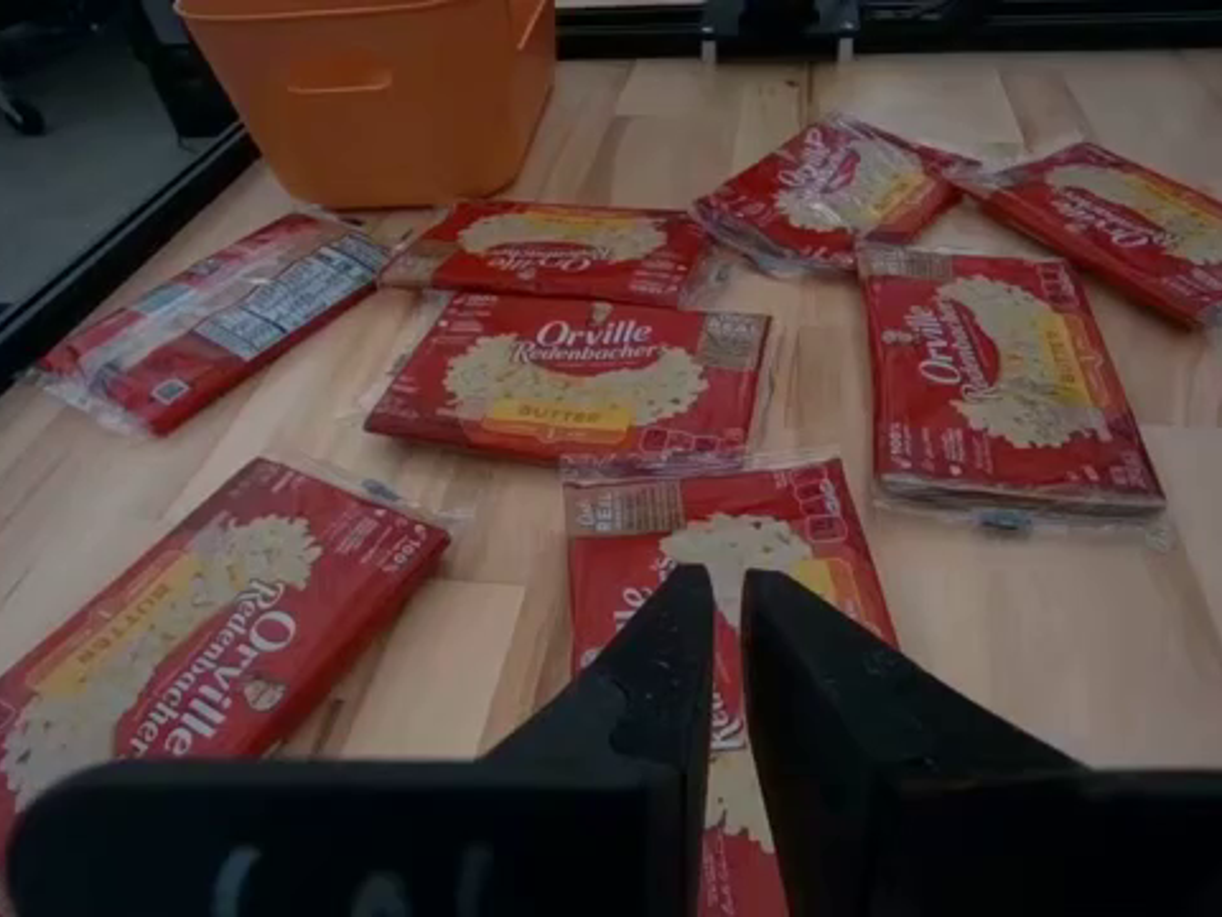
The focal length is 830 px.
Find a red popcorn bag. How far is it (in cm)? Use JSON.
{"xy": [174, 347], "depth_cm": 39.7}
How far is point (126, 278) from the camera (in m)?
0.47
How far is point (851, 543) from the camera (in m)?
0.29
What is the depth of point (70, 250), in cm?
227.9
